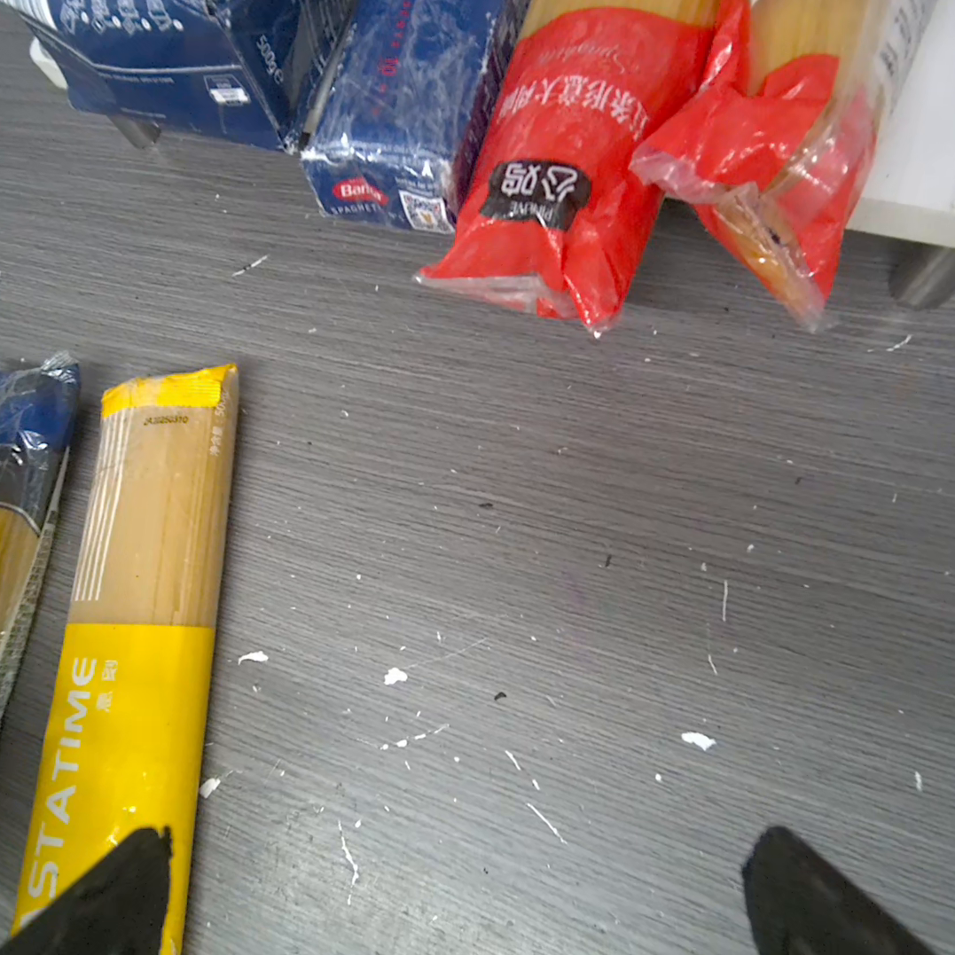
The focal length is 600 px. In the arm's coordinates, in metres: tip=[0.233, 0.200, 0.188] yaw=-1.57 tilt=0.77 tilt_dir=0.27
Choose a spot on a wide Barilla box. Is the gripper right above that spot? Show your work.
Wide Barilla box: at (403, 105)
Spot straight below the gripper: (561, 747)
Offset right in the picture ~ -0.037 m
Offset up in the picture ~ 0.220 m
Picture right, in the arm's axes = (cos(yaw), sin(yaw)) = (cos(-1.57), sin(-1.57)) = (0.001, -1.000)
Picture up, in the arm's axes = (-sin(yaw), cos(yaw)) = (1.000, 0.001)
Move = offset right * picture right + offset up * picture up = -0.037 * (0.001, -1.000) + 0.220 * (1.000, 0.001) = (0.220, 0.037) m
Goal = tip + move = (0.233, 0.200) + (0.220, 0.037) = (0.453, 0.237) m
Length of the move = sqrt(0.220**2 + 0.037**2) = 0.223 m
Lined up (within 0.02 m)? 0.223 >= 0.02, so no
